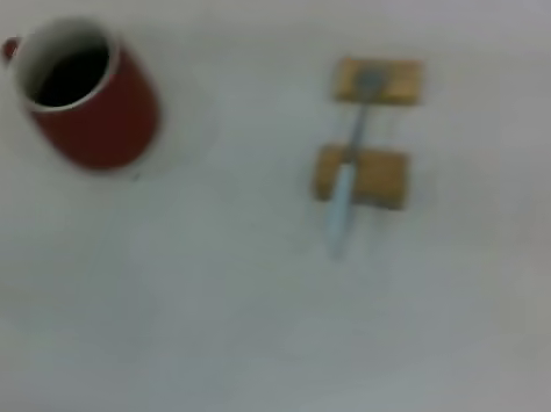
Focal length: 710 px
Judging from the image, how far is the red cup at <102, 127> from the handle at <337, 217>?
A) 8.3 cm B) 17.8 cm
B)
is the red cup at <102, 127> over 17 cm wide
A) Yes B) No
B)
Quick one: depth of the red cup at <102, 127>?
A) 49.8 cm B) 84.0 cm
A)
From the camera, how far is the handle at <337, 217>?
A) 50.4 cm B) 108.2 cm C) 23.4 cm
A)
